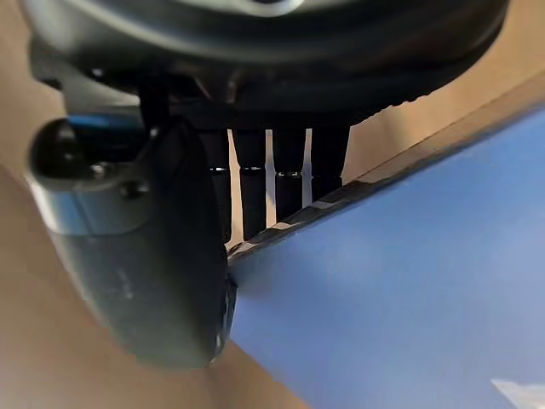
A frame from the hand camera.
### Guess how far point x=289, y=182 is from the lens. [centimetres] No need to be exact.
13 cm

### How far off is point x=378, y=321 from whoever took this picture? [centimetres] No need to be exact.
8 cm

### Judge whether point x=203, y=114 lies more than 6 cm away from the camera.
Yes

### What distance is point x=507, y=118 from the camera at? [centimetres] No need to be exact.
4 cm

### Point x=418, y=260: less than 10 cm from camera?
Yes

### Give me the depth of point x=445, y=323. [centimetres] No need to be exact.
7 cm

